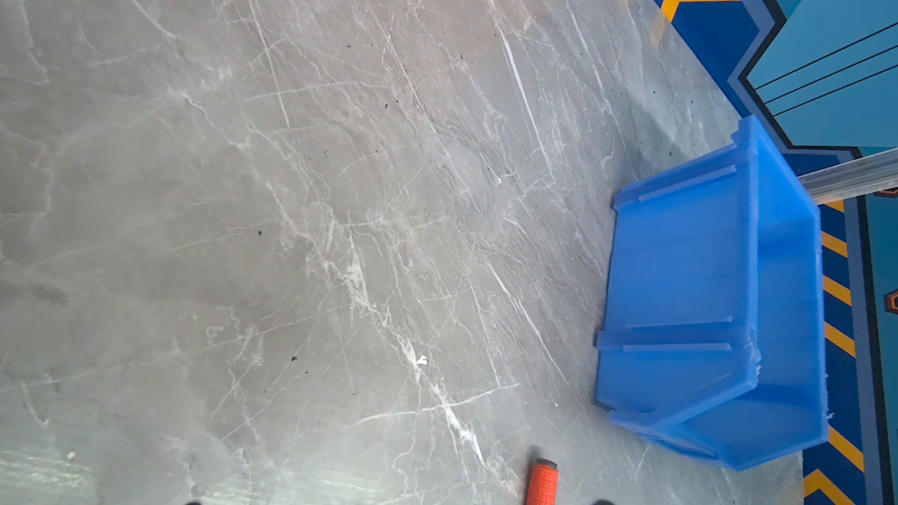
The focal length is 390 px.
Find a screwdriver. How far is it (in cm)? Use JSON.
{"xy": [543, 476], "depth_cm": 28.4}
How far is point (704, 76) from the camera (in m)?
0.552
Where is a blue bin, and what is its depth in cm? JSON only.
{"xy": [710, 343], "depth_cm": 27.2}
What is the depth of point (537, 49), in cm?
35.8
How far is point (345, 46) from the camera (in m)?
0.254
